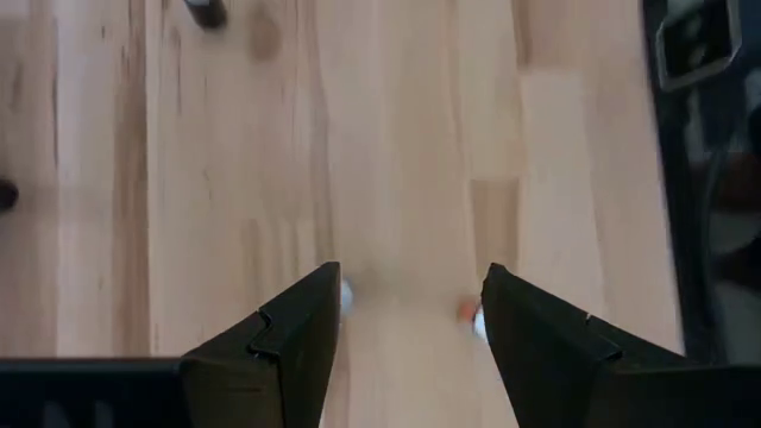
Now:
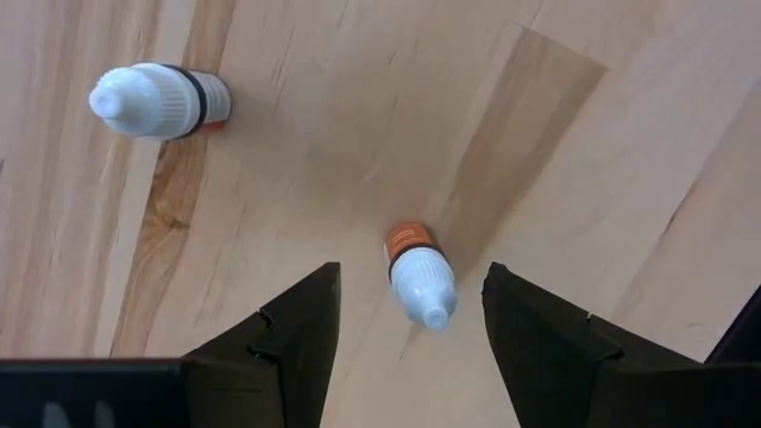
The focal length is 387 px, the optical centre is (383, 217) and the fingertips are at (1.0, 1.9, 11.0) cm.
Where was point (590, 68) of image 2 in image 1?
[510, 182]
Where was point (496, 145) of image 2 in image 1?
[489, 243]
